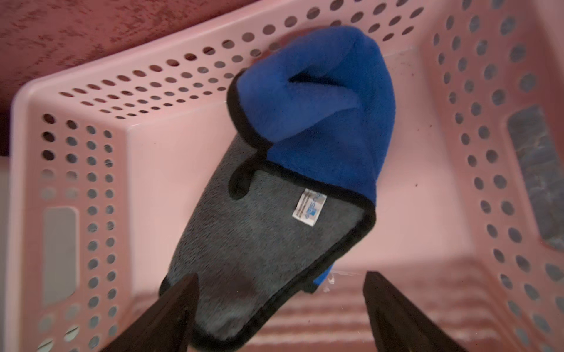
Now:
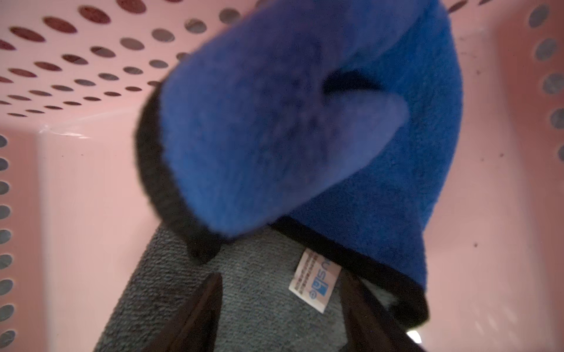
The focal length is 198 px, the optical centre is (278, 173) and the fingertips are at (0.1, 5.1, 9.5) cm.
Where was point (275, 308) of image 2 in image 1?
[284, 232]
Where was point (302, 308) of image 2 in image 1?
[301, 229]
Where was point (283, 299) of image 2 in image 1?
[289, 226]
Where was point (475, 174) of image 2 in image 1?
[414, 139]
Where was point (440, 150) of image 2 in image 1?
[382, 121]
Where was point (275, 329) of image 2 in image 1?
[284, 245]
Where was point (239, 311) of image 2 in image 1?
[261, 234]
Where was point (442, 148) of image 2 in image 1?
[383, 119]
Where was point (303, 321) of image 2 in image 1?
[302, 237]
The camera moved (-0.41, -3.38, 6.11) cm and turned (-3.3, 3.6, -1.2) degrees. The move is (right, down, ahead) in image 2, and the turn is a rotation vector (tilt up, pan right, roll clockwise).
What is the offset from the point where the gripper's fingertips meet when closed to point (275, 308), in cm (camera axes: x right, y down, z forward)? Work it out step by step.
Same point in image 1: (284, 232)
Lens distortion: small
Without the rotation = (284, 232) rotated by (3.3, -3.6, 1.2) degrees = (270, 220)
Disparity in y = 220 - 308 = -88 px
Pixels from centre = 220 - 173 = 47 px
Depth = (focal length * move down - pixels from centre * move ahead) / disparity = (198 * (-3.38) - 47 * 6.11) / (-88) = (-669.24 - 287.17) / (-88) = -956.41 / (-88) = 10.9 cm
Right of the camera ≈ -0.2 cm
Down from the camera ≈ 7.0 cm
From the fingertips = (right, down, depth) - fingertips = (-0.2, 7.0, 10.9) - (0.1, 5.1, 9.5) = (-0.3, 1.9, 1.4) cm
Would the fingertips close on that exact spot? no
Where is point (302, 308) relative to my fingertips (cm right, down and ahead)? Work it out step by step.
Same point in image 1: (301, 229)
Lens distortion: small
Without the rotation = (301, 229) rotated by (3.3, -3.6, 1.2) degrees = (287, 217)
Disparity in y = 217 - 308 = -91 px
Pixels from centre = 217 - 173 = 44 px
Depth = (focal length * move down - pixels from centre * move ahead) / disparity = (198 * (-3.38) - 44 * 6.11) / (-91) = (-669.24 - 268.84) / (-91) = -938.08 / (-91) = 10.3 cm
Right of the camera ≈ 1.2 cm
Down from the camera ≈ 6.6 cm
From the fingertips = (right, down, depth) - fingertips = (1.2, 6.6, 10.3) - (0.1, 5.1, 9.5) = (1.1, 1.5, 0.8) cm
Would the fingertips close on that exact spot? maybe
